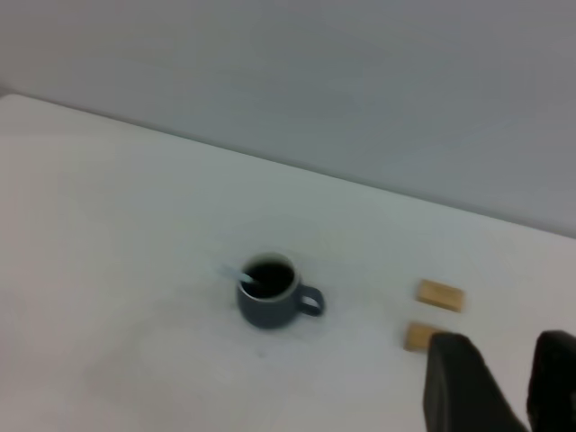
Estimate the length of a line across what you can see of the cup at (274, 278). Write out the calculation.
True span: about 10.0 cm
Edge pixels: (267, 254), (287, 323)
Span in pixels = sqrt((287 - 267)^2 + (323 - 254)^2) = 72 px
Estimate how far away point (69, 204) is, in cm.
89.4
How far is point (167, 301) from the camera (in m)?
0.786
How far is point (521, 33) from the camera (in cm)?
60.9
